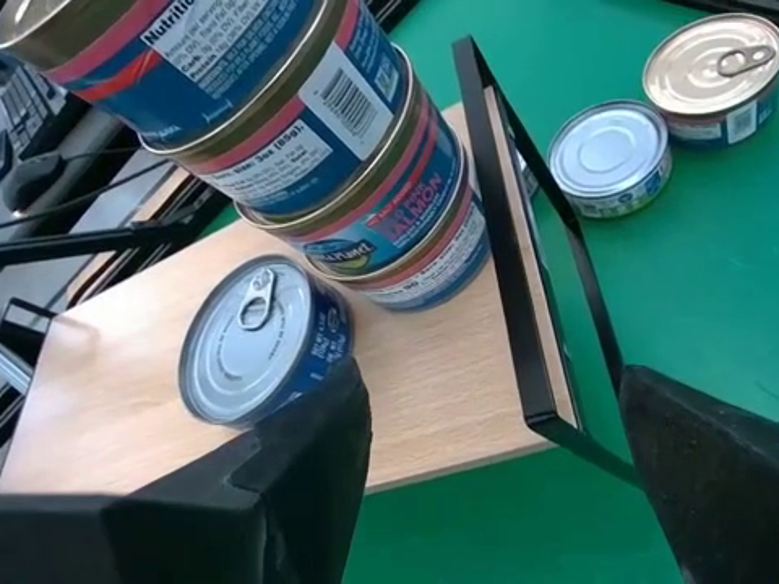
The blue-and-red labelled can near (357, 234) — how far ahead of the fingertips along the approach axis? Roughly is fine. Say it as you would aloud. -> Nine centimetres.
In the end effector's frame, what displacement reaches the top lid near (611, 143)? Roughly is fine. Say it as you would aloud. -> Eleven centimetres to the right / two centimetres up / thirty centimetres forward.
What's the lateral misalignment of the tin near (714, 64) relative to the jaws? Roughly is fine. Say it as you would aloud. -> Seventeen centimetres to the right.
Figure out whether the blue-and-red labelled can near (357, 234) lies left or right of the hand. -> Left.
